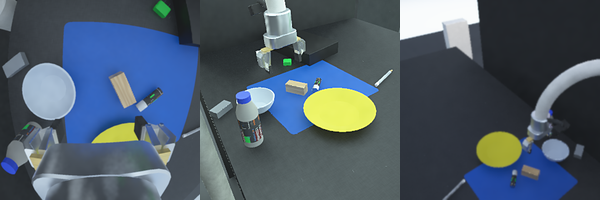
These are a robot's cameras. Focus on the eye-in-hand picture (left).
Which sits further from the lens, the pencil at pixel (194, 130) or the charger at pixel (161, 8)? Answer: the pencil
Compute the depth of the bottle at pixel (17, 149) in camera coordinates. Use centimetres. Answer: 17.1 cm
What depth does the camera see the battery at pixel (149, 99) at? Use centimetres. Answer: 23.9 cm
Give me the depth of the block at pixel (122, 89). Use centimetres. Answer: 21.8 cm
Figure out the depth difference between pixel (130, 119) and the closer pixel (122, 35)
Use centimetres. Answer: 5.8 cm
What's the depth to pixel (195, 159)? Use centimetres. Answer: 35.6 cm
